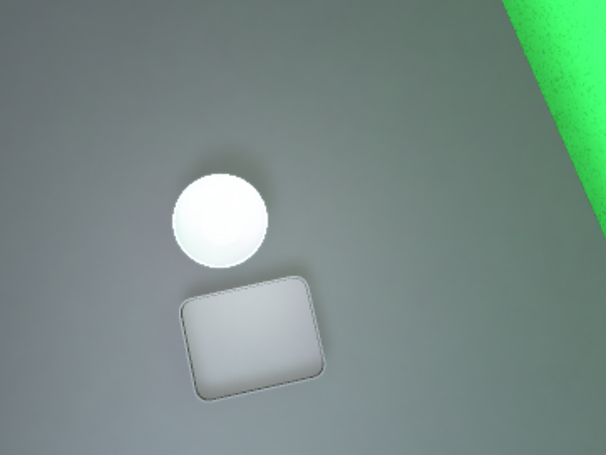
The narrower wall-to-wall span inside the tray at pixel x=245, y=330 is 105 millimeters.
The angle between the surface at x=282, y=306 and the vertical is 90 deg.
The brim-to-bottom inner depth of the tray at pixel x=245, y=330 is 16 millimeters.
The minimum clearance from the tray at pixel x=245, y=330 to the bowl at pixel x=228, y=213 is 24 millimeters.
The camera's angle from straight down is 8 deg.
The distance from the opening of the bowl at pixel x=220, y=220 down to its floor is 32 millimeters.
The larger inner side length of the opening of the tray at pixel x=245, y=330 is 134 millimeters.
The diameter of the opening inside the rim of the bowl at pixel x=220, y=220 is 94 millimeters.
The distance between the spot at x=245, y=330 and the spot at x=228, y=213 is 126 millimeters.
